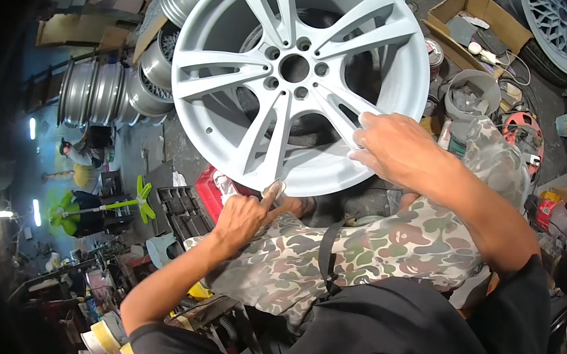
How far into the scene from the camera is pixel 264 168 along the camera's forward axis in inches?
17.87

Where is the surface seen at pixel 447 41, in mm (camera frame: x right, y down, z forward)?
(480, -423, 375)

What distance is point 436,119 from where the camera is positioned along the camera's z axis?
50.6 centimetres

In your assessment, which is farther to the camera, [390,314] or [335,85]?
[335,85]

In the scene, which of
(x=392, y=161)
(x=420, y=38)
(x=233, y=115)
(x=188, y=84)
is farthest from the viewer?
(x=233, y=115)

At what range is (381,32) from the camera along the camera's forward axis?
29.0 cm

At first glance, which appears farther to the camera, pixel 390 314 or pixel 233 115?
pixel 233 115

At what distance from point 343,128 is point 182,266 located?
1.261 ft

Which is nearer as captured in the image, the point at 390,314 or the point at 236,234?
the point at 390,314

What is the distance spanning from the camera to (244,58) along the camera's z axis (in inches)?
14.90

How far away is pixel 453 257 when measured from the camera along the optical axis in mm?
225

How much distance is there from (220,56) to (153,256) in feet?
4.901

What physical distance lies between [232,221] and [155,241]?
132.9 cm

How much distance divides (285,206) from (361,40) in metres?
0.526

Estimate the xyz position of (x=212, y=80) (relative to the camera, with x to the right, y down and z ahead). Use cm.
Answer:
(-15.9, -21.1, 40.3)

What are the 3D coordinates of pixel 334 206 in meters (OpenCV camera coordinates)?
(0.185, 0.106, 0.739)

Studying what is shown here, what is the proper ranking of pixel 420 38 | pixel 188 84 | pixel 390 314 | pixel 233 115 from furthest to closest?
pixel 233 115, pixel 188 84, pixel 420 38, pixel 390 314

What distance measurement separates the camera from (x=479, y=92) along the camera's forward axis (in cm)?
38.4

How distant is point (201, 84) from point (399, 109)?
0.429m

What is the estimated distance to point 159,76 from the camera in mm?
855

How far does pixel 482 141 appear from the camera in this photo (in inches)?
8.28

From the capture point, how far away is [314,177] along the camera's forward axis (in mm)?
447

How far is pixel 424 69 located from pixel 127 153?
283.5cm
